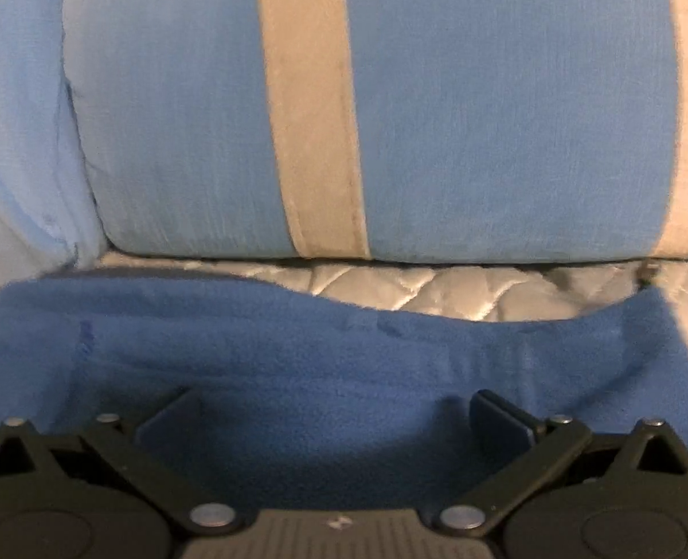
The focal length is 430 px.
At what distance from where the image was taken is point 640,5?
5.56 inches

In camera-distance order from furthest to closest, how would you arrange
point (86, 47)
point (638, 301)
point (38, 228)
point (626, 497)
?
point (38, 228) > point (86, 47) > point (638, 301) > point (626, 497)

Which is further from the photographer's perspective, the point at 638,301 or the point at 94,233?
the point at 94,233

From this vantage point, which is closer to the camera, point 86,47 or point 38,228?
point 86,47

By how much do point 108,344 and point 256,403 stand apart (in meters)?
0.07

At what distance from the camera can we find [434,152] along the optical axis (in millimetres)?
201

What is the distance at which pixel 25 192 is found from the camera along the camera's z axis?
0.780 feet

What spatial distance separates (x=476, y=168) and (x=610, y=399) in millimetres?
127

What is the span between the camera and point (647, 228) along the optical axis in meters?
0.20

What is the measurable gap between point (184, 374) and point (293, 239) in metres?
0.12

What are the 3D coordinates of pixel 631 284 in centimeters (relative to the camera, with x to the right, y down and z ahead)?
(15.4, 0.2, 19.2)

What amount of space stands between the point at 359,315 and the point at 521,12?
159 millimetres

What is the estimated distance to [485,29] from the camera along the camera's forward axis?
167 mm

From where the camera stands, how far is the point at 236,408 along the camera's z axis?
0.13 m

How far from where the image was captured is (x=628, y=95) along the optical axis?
0.542ft

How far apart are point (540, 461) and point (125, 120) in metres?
0.26

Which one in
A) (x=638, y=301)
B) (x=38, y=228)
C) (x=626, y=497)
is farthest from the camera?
(x=38, y=228)

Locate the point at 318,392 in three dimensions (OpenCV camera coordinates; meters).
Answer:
(-0.008, 0.035, 0.131)

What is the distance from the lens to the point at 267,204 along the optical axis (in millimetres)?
233

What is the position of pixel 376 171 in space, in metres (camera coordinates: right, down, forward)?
(0.017, -0.055, 0.211)

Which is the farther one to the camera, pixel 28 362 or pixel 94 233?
pixel 94 233

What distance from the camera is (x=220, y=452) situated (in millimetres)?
120

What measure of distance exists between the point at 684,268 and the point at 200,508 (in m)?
0.26
